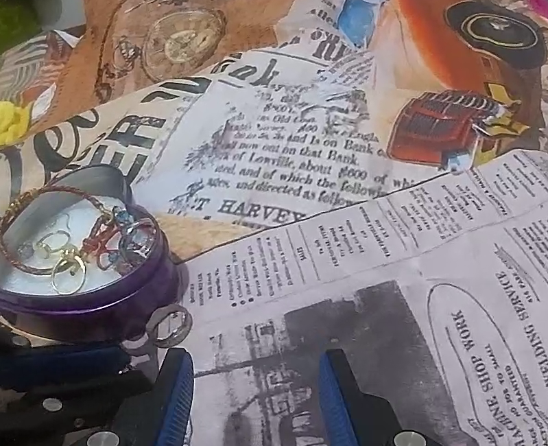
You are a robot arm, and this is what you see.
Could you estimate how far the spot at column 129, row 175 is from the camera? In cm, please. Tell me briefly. Maybe 27.8 centimetres.
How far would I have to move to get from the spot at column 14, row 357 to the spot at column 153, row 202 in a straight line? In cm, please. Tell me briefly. Best guess: 13.6 centimetres.
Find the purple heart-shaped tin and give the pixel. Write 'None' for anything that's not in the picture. column 99, row 301
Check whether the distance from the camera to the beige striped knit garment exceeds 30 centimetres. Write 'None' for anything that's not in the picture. None
